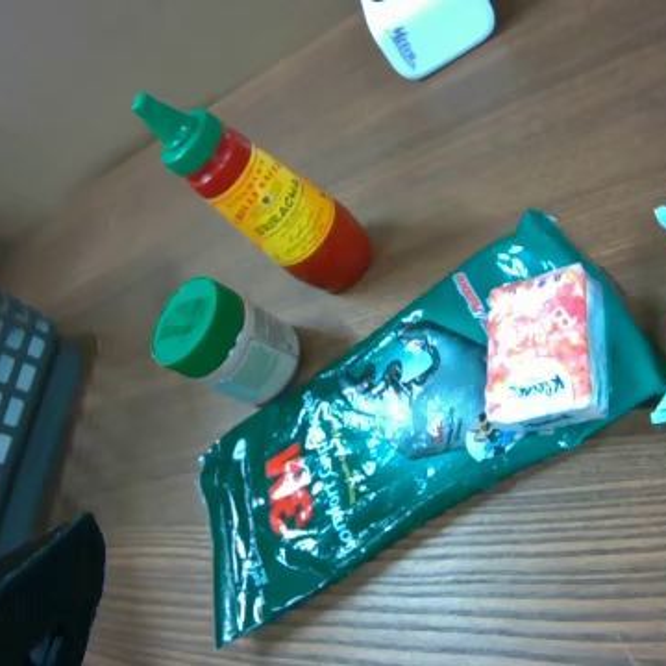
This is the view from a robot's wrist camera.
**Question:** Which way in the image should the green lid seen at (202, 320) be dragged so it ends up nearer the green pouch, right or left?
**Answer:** right

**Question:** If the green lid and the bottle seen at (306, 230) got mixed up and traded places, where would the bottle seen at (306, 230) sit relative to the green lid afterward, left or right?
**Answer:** left

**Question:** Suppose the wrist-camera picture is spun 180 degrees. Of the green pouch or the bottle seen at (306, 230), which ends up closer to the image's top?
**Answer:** the green pouch

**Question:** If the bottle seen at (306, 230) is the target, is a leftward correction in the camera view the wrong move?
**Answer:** no

